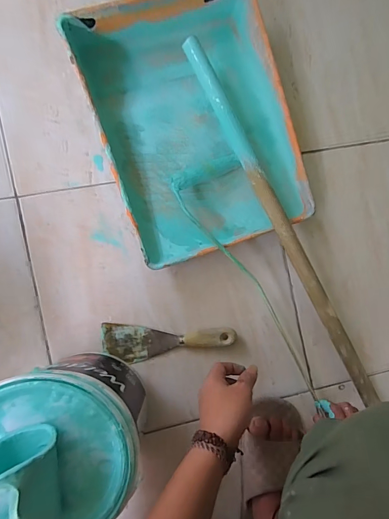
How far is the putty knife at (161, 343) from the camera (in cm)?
52.7
